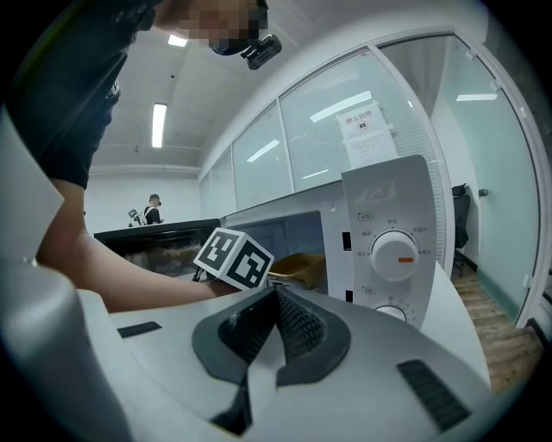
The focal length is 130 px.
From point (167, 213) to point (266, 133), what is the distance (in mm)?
3151

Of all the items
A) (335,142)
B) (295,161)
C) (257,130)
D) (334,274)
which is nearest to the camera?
(334,274)

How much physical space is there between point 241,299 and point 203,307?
25 millimetres

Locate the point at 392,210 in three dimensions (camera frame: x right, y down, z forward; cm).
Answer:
(9.7, -1.0, 8.7)

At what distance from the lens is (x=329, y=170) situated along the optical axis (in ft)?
2.93

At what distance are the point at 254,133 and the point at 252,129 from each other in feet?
0.33

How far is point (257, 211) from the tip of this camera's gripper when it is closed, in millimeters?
162

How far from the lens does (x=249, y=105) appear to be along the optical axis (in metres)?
1.49

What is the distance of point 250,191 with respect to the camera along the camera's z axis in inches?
62.52

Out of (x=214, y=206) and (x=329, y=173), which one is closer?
(x=329, y=173)

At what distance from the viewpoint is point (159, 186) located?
8.742 ft

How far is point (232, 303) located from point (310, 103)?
1.42m

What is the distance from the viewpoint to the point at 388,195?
88 mm

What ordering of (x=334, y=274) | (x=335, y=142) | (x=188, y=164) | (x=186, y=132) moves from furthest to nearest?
(x=188, y=164)
(x=186, y=132)
(x=335, y=142)
(x=334, y=274)

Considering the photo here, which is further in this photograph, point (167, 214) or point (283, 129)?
point (167, 214)

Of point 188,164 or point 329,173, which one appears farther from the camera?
point 188,164

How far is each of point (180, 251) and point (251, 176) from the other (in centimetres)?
141.8

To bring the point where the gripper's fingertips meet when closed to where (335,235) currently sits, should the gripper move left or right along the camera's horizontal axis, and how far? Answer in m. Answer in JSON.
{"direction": "right", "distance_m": 0.081}

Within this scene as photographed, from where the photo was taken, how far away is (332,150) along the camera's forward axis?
853 mm

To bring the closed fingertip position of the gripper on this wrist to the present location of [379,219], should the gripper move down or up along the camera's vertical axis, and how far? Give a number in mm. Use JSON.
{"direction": "up", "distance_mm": 55}

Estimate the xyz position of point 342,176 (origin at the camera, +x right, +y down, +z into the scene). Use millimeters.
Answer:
(63, -43, 112)

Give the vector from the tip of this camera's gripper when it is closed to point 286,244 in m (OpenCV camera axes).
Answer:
(0.048, 0.037, 0.410)

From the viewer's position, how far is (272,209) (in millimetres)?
220

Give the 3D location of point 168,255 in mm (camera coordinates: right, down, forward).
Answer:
(-274, 83, 272)

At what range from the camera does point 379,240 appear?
96mm

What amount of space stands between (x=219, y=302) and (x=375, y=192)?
145 mm

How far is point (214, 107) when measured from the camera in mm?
2054
